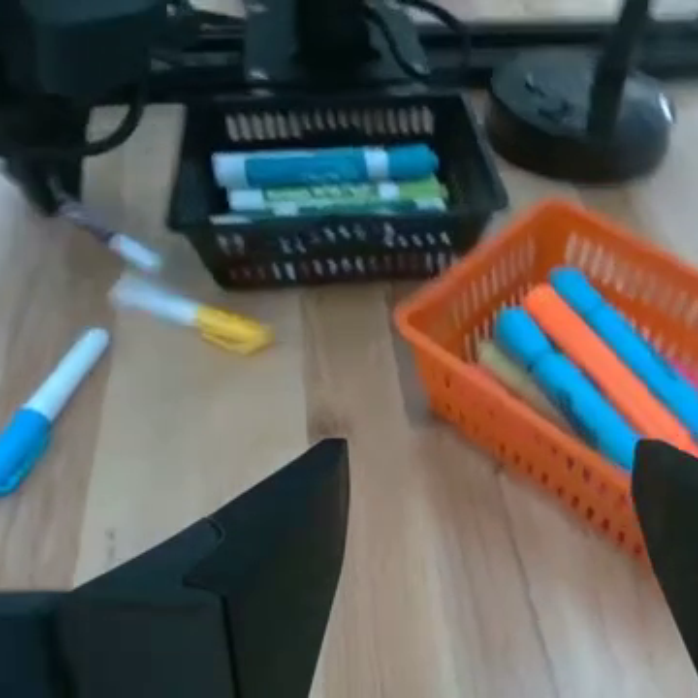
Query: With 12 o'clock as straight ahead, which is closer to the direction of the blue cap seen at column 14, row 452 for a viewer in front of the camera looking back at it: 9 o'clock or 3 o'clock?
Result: 3 o'clock
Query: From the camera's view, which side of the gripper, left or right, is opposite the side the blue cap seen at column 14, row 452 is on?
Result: right
